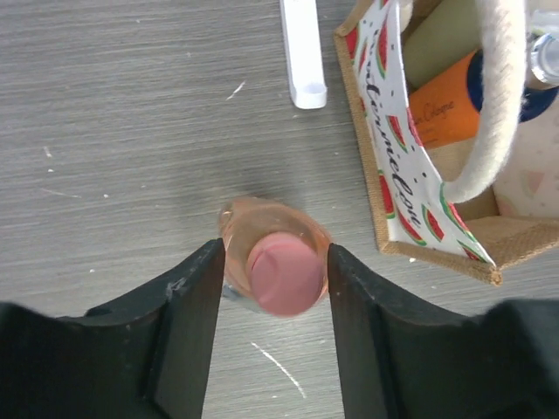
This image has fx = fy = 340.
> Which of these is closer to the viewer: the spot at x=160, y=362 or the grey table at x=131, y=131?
The spot at x=160, y=362.
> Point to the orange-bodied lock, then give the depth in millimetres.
Can't see any orange-bodied lock.
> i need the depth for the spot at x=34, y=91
314 millimeters.
